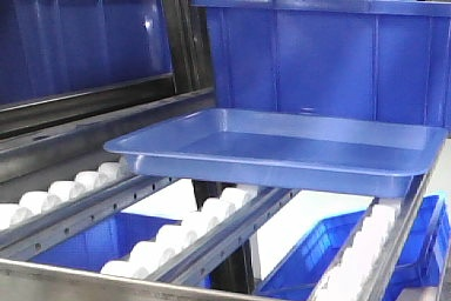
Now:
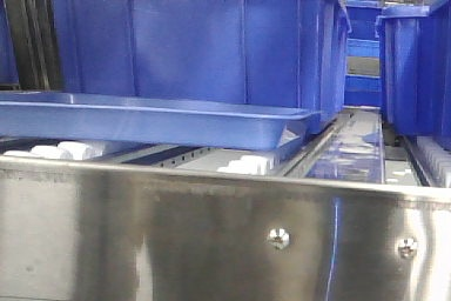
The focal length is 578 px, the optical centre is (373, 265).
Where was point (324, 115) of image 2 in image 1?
[448, 123]
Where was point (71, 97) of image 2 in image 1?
[224, 114]
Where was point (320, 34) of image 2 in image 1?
[449, 51]
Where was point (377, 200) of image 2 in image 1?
out of view
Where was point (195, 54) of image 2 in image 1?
[331, 72]
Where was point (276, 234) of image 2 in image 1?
out of view
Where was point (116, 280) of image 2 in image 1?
out of view
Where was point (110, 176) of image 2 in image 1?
out of view
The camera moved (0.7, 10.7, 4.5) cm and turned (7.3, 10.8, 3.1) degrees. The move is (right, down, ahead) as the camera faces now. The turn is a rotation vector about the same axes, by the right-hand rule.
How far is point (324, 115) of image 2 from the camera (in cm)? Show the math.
Same point in image 1: (448, 123)
Lens distortion: small
Corrected for the turn = (448, 123) rotated by (-7.3, -10.8, -3.1) degrees = (332, 199)
Disparity in y = 199 − 115 = 84 px
Pixels from centre = 199 − 265 = -66 px
Depth = (focal length × move down − pixels from centre × move ahead) ÷ disparity = (578 × 10.7 − (-66) × 4.5) ÷ 84 = (6184.6 − (-297)) ÷ 84 = 6481.6 ÷ 84 = 77.2 cm
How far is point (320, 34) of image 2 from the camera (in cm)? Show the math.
Same point in image 1: (449, 51)
Lens distortion: small
Corrected for the turn = (449, 51) rotated by (-7.3, -10.8, -3.1) degrees = (329, 132)
Disparity in y = 132 − 34 = 98 px
Pixels from centre = 132 − 265 = -133 px
Depth = (focal length × move down − pixels from centre × move ahead) ÷ disparity = (578 × 10.7 − (-133) × 4.5) ÷ 98 = (6184.6 − (-598.5)) ÷ 98 = 6783.1 ÷ 98 = 69.2 cm
